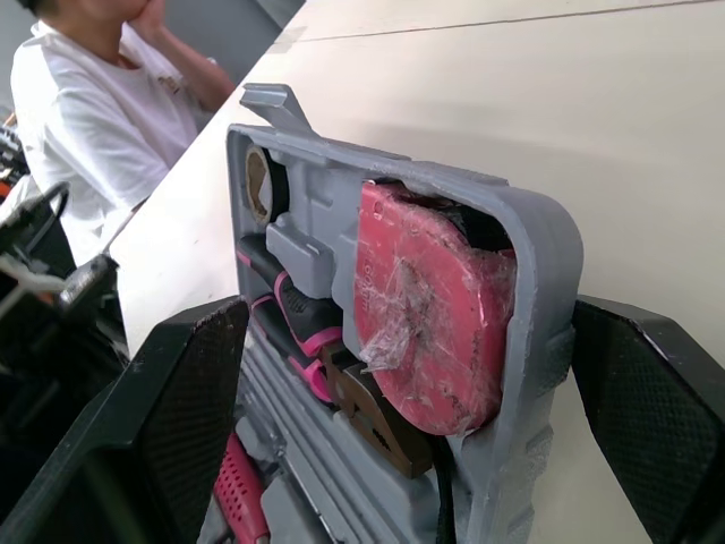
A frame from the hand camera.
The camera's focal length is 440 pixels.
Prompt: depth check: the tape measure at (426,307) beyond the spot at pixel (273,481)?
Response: No

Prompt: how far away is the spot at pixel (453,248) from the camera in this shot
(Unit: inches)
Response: 3.3 in

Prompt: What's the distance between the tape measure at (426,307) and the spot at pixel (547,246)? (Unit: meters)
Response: 0.031 m

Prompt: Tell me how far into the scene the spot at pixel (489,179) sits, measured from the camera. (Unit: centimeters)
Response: 8.5 cm

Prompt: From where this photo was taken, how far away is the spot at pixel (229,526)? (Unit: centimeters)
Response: 20.5 cm

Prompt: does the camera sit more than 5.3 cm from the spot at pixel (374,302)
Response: Yes

